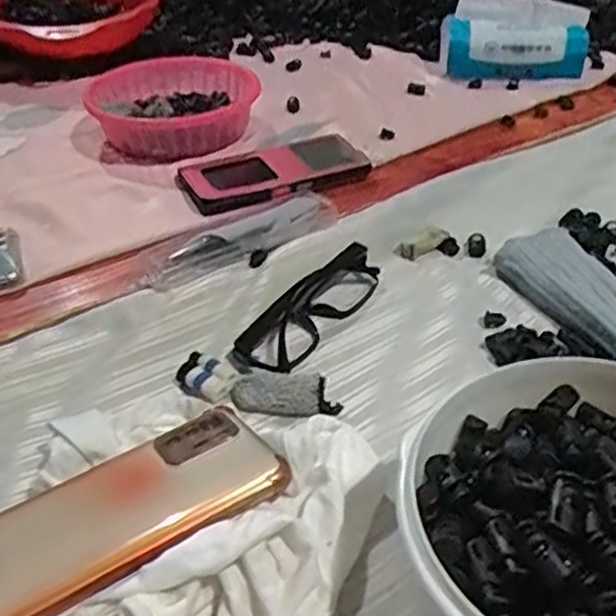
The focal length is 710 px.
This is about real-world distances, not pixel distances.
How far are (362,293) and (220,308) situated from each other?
103mm

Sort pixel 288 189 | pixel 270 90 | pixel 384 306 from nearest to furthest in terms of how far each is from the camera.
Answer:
pixel 384 306 < pixel 288 189 < pixel 270 90

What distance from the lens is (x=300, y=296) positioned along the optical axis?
1.588 feet

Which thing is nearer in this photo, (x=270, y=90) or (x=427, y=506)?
(x=427, y=506)

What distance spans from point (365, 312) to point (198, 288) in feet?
0.393

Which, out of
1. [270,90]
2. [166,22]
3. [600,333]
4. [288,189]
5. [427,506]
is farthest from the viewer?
[166,22]

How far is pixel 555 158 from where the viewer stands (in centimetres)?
69.2

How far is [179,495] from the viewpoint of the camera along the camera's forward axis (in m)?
0.333

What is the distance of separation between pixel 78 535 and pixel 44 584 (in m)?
0.026

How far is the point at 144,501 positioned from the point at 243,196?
361 millimetres

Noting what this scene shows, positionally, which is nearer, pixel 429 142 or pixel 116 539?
pixel 116 539

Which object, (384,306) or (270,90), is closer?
(384,306)

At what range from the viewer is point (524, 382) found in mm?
340

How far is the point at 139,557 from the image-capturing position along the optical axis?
0.310m

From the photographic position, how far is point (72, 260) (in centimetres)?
58.0

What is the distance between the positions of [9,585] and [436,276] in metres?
0.350

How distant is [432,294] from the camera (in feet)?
1.687

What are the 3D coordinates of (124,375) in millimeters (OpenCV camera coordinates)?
(-118, 44, 458)

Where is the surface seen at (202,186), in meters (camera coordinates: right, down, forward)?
(-0.100, -0.115, 0.673)

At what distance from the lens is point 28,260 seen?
0.603 meters

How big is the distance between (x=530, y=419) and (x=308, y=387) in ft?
0.442

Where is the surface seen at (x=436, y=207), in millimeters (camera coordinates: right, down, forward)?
(108, -85, 597)

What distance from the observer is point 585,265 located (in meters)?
0.491
